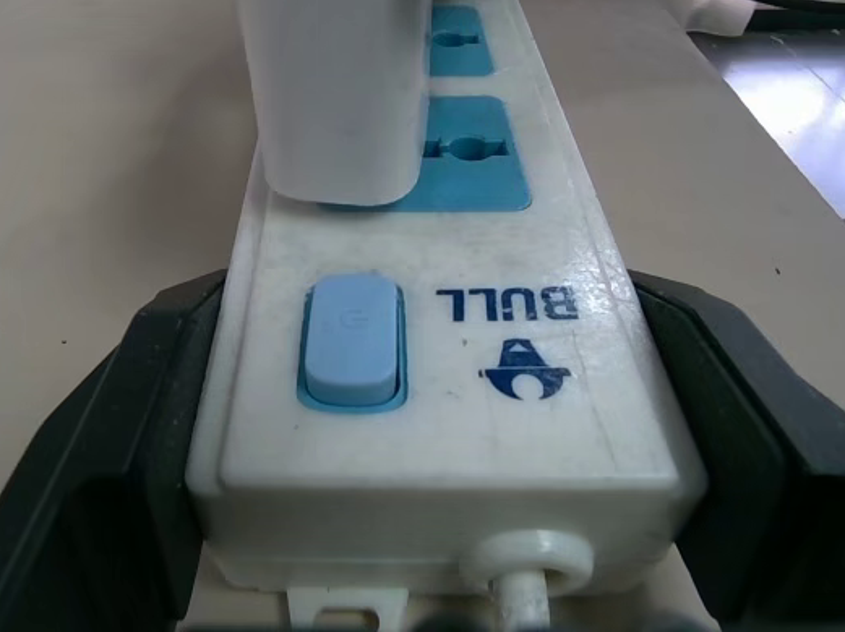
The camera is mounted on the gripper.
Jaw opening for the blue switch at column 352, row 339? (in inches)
0.5 inches
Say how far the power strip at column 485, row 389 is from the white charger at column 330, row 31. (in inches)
1.8 inches
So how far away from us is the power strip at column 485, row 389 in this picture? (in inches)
3.0 inches
